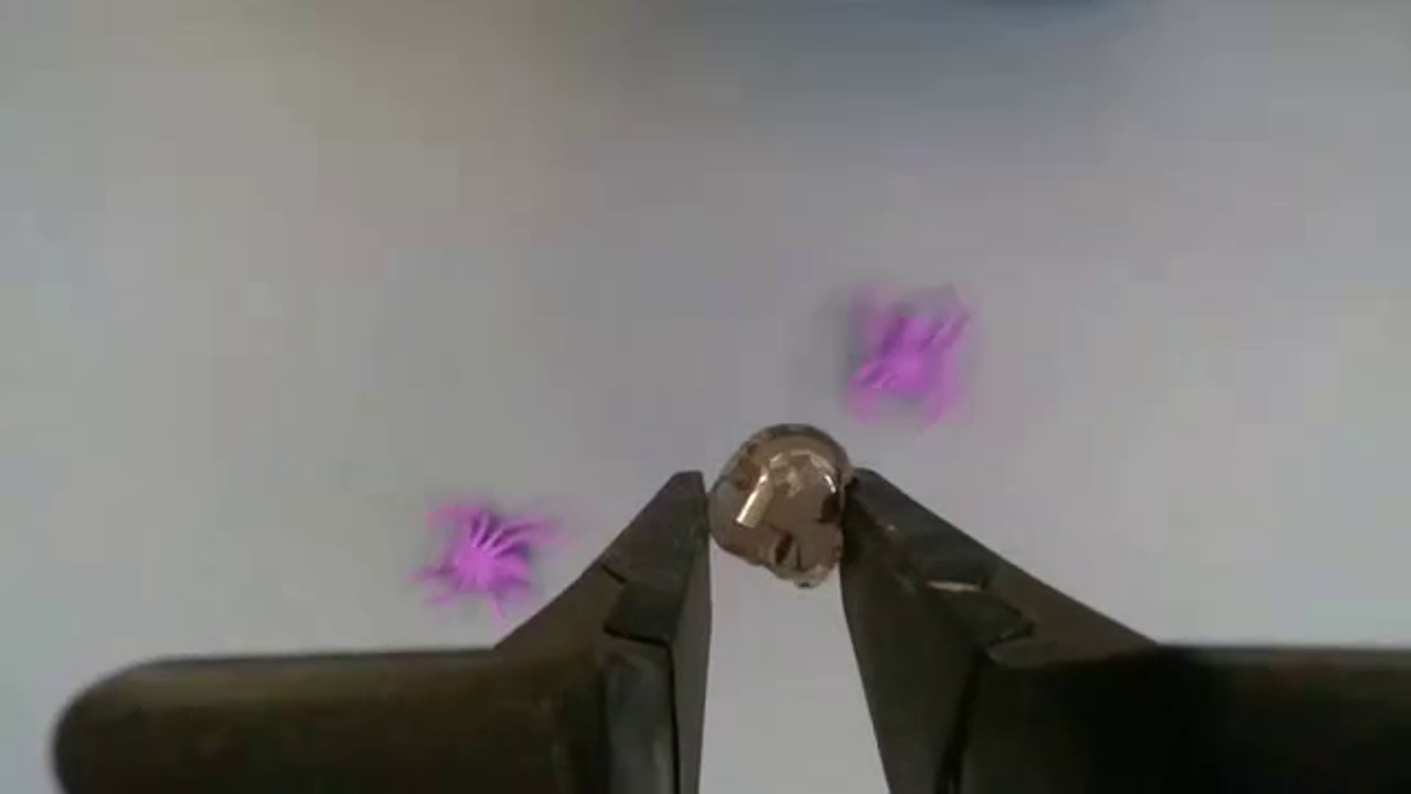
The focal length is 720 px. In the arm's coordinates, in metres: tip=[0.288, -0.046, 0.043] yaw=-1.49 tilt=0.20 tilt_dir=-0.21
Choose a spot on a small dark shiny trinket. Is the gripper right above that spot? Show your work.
Small dark shiny trinket: at (785, 497)
Where the gripper would land: (769, 519)
Offset right in the picture ≈ 0.000 m
Offset up in the picture ≈ 0.006 m
Picture right, in the arm's axes = (cos(yaw), sin(yaw)) = (cos(-1.49), sin(-1.49)) = (0.081, -0.997)
Picture up, in the arm's axes = (-sin(yaw), cos(yaw)) = (0.997, 0.081)
Move = offset right × picture right + offset up × picture up = 0.000 × (0.081, -0.997) + 0.006 × (0.997, 0.081) = (0.006, 0.000) m
Goal = tip + move = (0.288, -0.046) + (0.006, 0.000) = (0.294, -0.046) m
Length of the move = √(0.006² + 0.000²) = 0.006 m
Lined up (within 0.02 m)? 0.006 < 0.02, so yes
